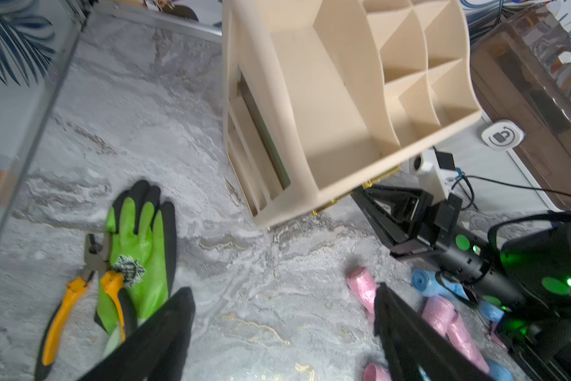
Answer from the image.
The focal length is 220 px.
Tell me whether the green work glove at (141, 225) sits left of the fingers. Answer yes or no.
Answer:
Yes.
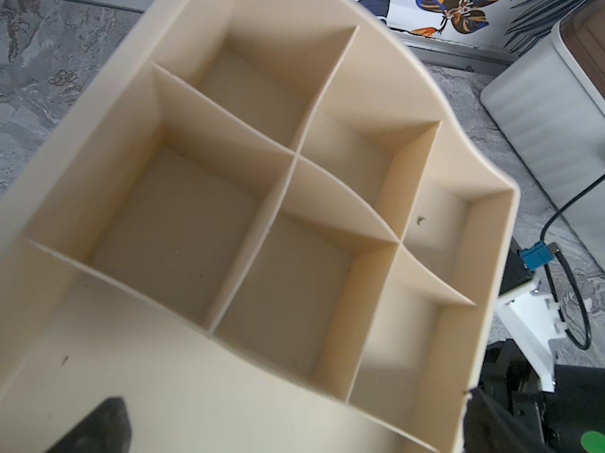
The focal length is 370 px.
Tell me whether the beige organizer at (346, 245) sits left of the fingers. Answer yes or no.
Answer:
No.
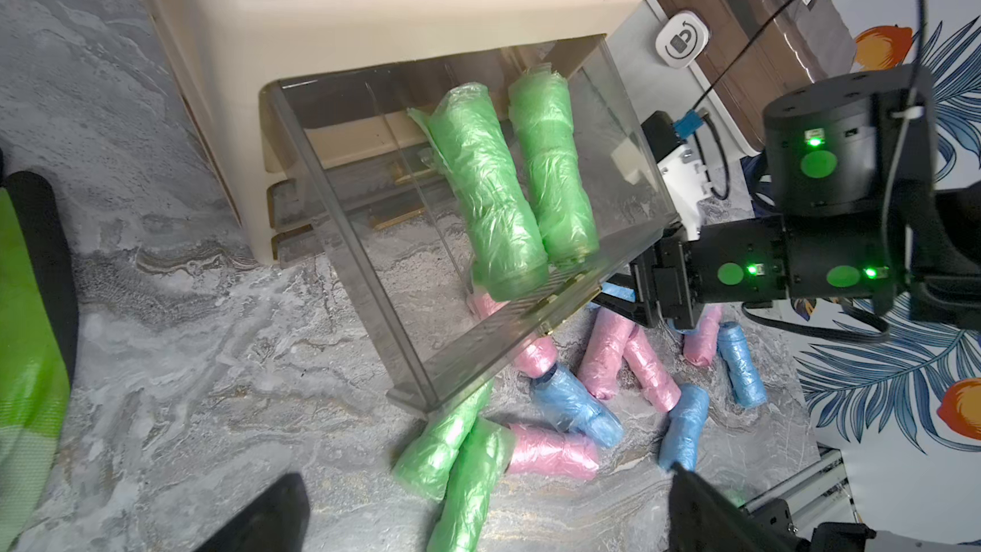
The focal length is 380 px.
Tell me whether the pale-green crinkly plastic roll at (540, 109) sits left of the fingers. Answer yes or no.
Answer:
No.
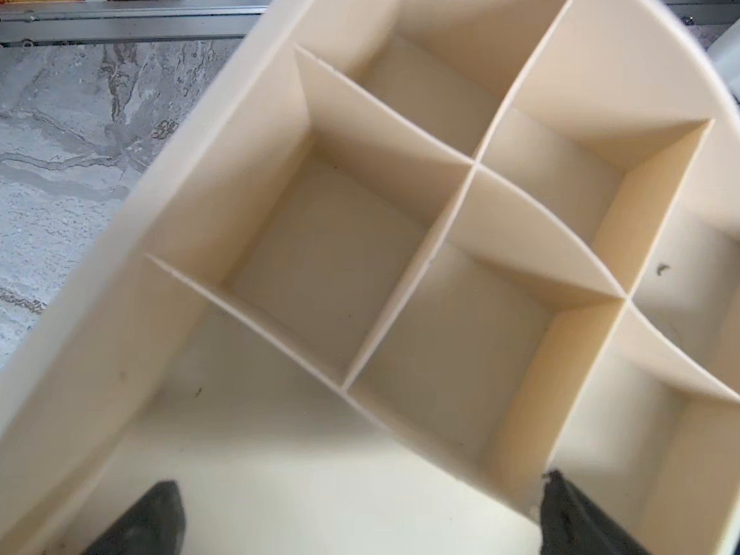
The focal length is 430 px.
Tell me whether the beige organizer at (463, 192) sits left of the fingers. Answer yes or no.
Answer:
No.
